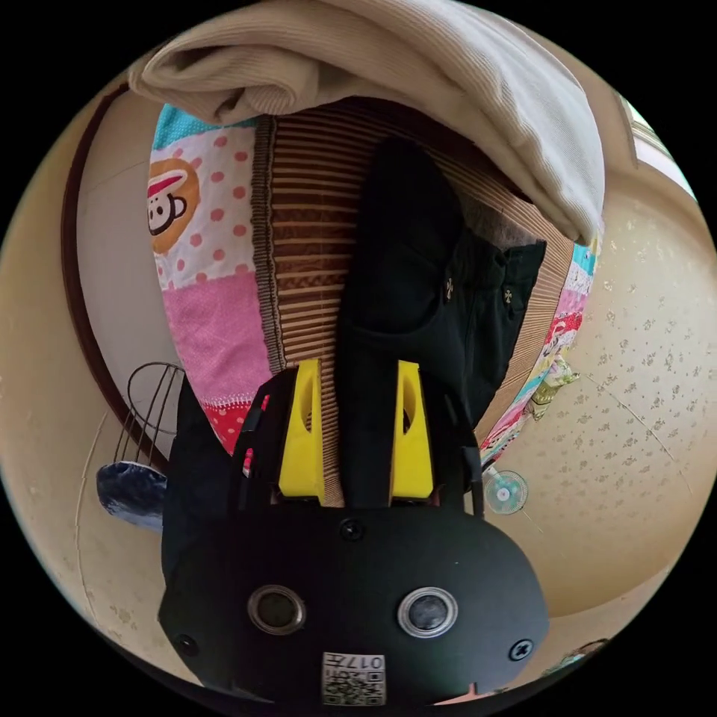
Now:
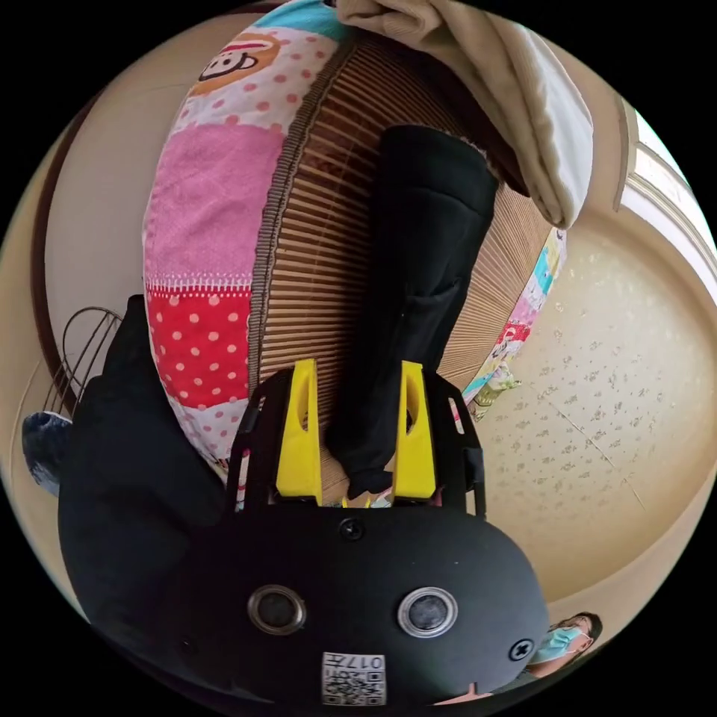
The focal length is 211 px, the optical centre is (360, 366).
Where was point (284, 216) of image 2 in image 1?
[283, 339]
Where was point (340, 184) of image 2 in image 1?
[324, 290]
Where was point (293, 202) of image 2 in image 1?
[285, 326]
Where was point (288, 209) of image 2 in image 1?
[284, 333]
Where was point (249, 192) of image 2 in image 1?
[246, 333]
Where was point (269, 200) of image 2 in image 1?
[266, 333]
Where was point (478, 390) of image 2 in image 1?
[535, 389]
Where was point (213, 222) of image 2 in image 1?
[230, 362]
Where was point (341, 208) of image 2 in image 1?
[331, 310]
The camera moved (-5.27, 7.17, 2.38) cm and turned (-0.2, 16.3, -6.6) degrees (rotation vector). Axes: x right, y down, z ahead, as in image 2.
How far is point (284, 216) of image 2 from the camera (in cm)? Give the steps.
Match in image 1: (283, 339)
Lens distortion: too large to triangulate
Depth by eye ≈ 12.0 cm
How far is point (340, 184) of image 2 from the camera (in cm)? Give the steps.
Match in image 1: (324, 290)
Lens distortion: too large to triangulate
Depth by eye ≈ 12.5 cm
